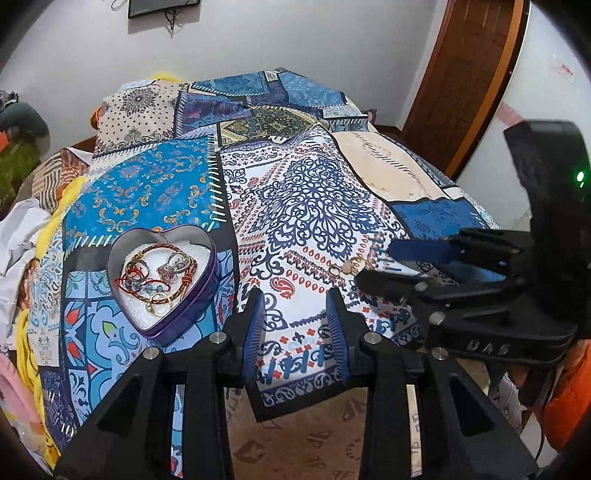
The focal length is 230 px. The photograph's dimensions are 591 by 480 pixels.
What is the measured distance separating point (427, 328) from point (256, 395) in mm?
92

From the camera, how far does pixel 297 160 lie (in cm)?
26.2

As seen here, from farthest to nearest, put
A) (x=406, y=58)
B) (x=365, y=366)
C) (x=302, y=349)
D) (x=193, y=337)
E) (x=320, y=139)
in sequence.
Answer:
(x=406, y=58)
(x=320, y=139)
(x=193, y=337)
(x=302, y=349)
(x=365, y=366)

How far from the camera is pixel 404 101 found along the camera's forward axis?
1747mm

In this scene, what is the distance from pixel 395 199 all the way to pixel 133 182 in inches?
12.99

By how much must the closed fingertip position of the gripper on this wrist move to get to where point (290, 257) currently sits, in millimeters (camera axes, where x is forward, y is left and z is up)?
(36, 4, 21)

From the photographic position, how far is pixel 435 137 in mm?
1551

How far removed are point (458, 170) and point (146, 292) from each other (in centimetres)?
141.3

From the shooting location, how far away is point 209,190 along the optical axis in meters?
0.248

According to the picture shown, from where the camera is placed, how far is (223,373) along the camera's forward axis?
0.065 meters

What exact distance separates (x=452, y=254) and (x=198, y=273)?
0.196 meters

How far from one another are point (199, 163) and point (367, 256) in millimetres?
246

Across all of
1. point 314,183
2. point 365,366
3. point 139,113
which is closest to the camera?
point 365,366

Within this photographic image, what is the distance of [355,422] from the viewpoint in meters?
0.087

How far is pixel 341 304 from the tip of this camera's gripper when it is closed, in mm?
34

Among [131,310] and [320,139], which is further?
[320,139]

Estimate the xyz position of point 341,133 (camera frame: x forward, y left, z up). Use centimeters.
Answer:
(38.0, -8.2, 19.2)

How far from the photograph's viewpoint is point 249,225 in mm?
222

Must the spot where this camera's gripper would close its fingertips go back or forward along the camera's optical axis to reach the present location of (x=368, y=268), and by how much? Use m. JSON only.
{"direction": "forward", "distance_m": 0.043}

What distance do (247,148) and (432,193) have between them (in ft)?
0.914

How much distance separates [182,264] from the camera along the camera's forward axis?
0.547ft

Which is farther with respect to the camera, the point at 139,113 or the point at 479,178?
the point at 479,178

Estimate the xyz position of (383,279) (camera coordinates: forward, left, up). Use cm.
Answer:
(13.0, -5.3, -2.5)

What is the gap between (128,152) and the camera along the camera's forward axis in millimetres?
382

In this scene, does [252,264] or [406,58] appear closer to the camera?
[252,264]

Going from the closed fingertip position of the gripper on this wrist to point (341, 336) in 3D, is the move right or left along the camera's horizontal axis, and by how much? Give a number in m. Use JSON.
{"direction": "right", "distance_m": 0.018}

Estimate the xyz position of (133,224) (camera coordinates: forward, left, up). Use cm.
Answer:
(20.8, 18.3, 1.5)
